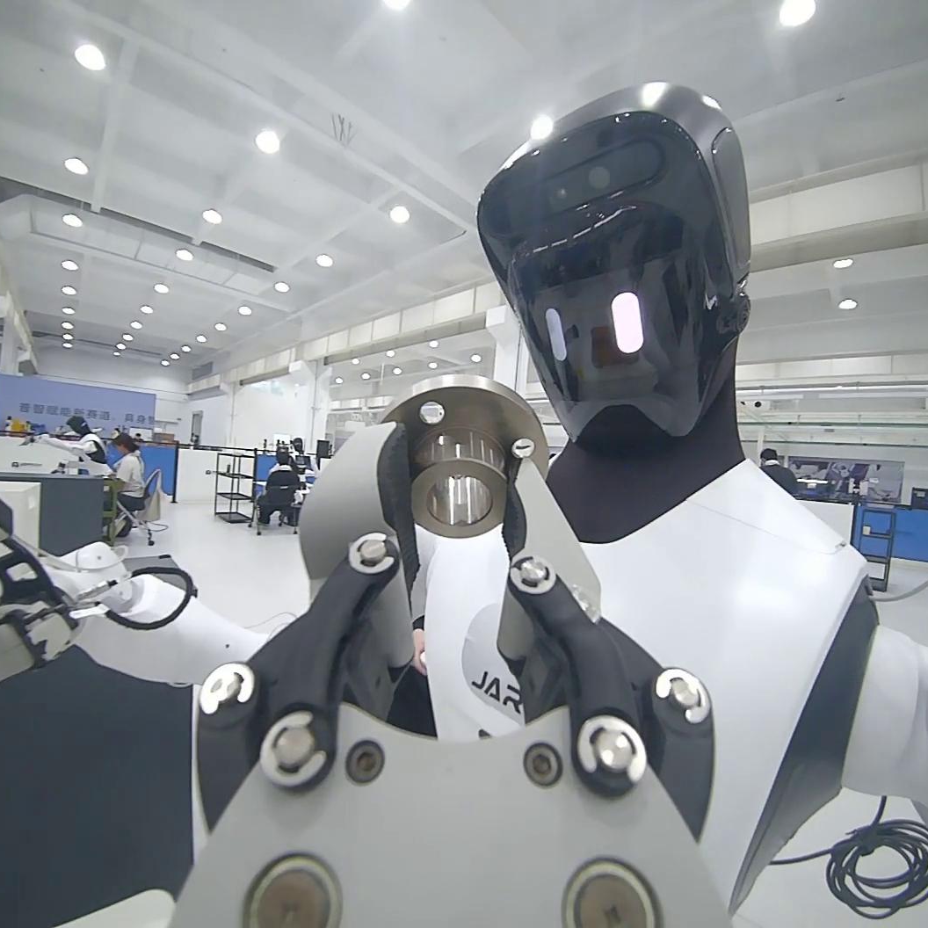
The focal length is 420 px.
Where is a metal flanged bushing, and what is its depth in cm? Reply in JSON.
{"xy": [467, 424], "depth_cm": 13.4}
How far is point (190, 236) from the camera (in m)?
6.198
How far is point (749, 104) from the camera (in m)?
3.994
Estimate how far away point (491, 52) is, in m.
3.756
